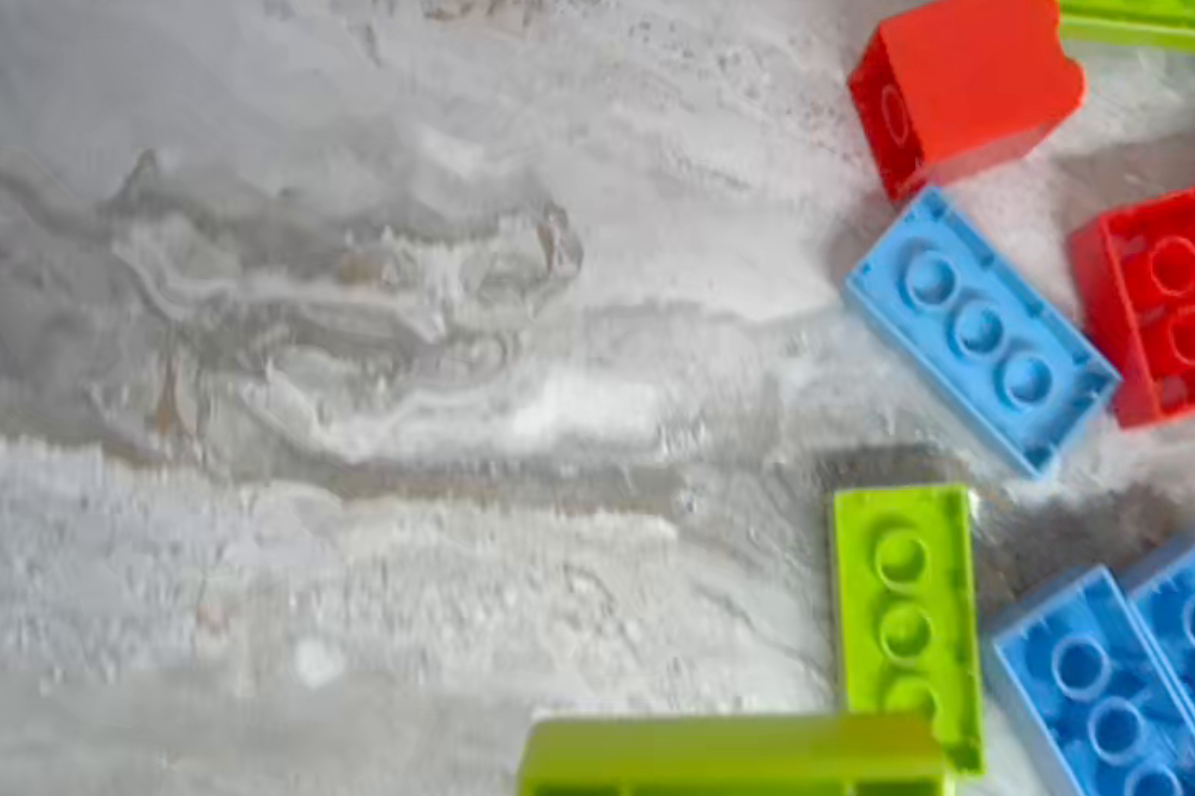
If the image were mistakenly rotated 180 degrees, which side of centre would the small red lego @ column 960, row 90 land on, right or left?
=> Left
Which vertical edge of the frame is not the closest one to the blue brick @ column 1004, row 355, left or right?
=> Left
